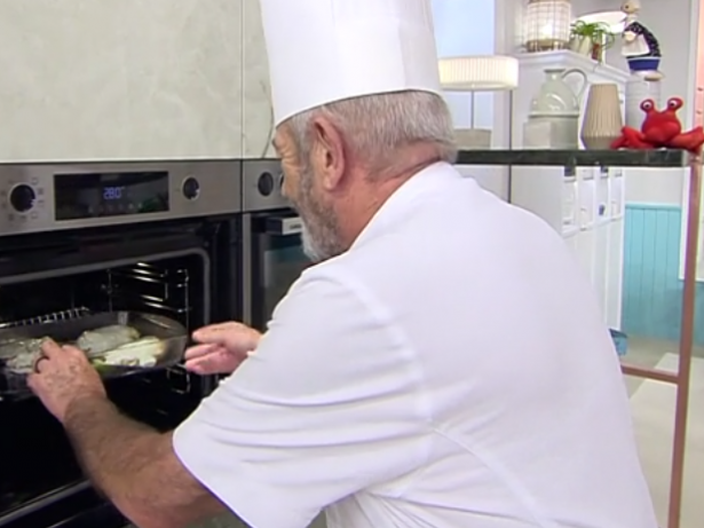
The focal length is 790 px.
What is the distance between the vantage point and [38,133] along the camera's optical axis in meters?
1.05

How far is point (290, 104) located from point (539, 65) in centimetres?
295

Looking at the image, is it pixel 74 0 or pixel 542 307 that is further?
pixel 74 0

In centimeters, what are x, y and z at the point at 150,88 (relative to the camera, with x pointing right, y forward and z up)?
(-31, 121, 27)

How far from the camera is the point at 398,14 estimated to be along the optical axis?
107 centimetres

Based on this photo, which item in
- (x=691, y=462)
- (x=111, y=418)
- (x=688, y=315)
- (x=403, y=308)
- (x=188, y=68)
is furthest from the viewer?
(x=691, y=462)

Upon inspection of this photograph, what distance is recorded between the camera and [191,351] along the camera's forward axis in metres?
1.27

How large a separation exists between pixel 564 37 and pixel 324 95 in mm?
3093

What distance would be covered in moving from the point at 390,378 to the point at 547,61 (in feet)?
10.4

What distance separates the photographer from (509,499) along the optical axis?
2.86 feet

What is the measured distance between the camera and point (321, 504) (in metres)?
0.85

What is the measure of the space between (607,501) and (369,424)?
0.31 metres

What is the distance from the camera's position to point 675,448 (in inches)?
96.6

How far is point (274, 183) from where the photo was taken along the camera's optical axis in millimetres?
1475

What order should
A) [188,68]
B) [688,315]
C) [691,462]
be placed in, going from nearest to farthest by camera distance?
[188,68]
[688,315]
[691,462]

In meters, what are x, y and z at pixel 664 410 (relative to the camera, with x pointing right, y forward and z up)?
(1.64, 4.47, -0.78)

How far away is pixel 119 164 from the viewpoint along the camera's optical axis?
117 cm

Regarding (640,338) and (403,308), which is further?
(640,338)

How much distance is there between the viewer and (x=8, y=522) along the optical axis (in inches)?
43.2

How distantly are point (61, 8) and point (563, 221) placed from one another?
3605mm

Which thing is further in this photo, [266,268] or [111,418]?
[266,268]

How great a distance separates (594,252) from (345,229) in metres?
4.21

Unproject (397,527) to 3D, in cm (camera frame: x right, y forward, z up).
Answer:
(5, 88, -29)
